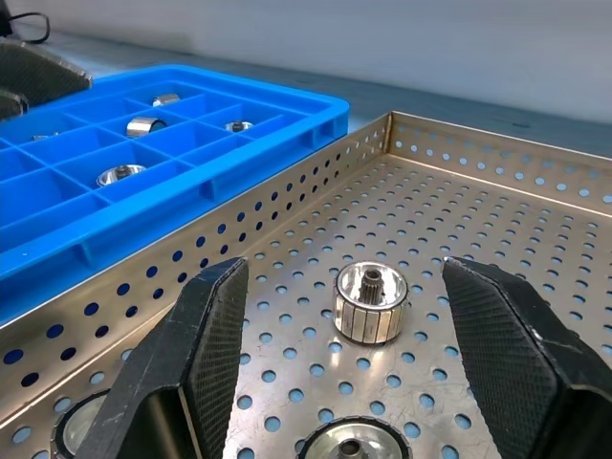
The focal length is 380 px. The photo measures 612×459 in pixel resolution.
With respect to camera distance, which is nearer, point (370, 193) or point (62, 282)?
point (62, 282)

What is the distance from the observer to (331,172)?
0.956ft

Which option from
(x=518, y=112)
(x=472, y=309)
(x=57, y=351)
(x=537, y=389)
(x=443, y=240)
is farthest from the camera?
(x=518, y=112)

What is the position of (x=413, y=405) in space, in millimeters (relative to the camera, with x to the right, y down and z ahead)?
(47, 74, 156)

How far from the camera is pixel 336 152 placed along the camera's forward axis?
11.23 inches

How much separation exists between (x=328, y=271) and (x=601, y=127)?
43.1cm

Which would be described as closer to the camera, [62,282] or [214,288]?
[214,288]

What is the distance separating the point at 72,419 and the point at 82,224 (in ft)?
0.25

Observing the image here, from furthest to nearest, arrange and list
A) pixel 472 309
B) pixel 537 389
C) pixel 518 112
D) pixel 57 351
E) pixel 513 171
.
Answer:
pixel 518 112, pixel 513 171, pixel 57 351, pixel 472 309, pixel 537 389

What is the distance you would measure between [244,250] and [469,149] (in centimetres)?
22.0

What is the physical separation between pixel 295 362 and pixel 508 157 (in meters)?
0.26

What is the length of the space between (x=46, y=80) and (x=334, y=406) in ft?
0.64

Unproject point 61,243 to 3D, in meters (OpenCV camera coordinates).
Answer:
(-0.096, 0.005, 0.150)

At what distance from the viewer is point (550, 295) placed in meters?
0.21

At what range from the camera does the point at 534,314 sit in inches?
2.74

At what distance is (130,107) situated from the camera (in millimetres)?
390

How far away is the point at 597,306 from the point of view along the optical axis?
20.4cm

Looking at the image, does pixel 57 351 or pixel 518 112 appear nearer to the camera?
pixel 57 351

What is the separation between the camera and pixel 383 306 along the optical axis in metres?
0.17

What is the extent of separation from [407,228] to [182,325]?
21.8 cm

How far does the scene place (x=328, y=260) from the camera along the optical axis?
232 mm

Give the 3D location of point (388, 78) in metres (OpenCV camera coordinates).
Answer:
(0.133, -0.228, 0.563)

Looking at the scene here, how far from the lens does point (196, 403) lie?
0.200 feet
